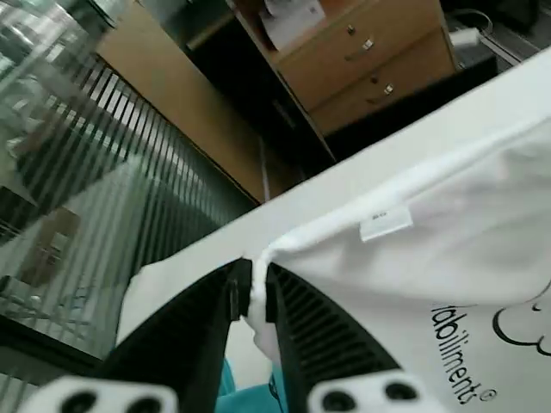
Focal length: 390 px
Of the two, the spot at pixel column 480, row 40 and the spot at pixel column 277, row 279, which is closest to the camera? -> the spot at pixel column 277, row 279
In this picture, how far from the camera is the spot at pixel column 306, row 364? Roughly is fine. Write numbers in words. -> eight centimetres
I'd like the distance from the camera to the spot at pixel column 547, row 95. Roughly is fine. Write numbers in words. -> forty-six centimetres
